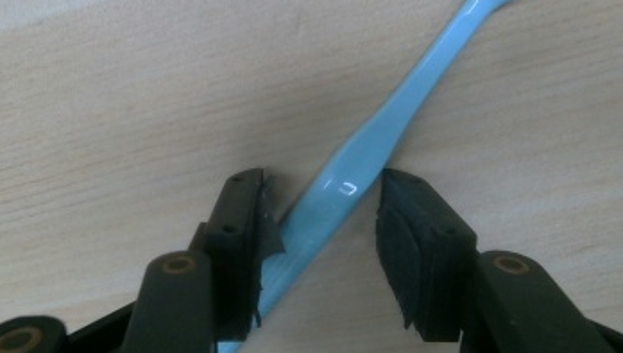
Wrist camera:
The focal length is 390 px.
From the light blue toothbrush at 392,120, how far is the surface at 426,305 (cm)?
about 4.8 centimeters
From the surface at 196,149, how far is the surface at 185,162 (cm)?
about 0.5 centimeters
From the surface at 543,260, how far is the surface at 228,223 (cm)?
about 9.5 centimeters
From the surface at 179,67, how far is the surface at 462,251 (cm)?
about 8.1 centimeters
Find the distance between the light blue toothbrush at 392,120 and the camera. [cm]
about 10.2 centimeters
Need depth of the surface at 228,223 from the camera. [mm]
about 72 millimeters
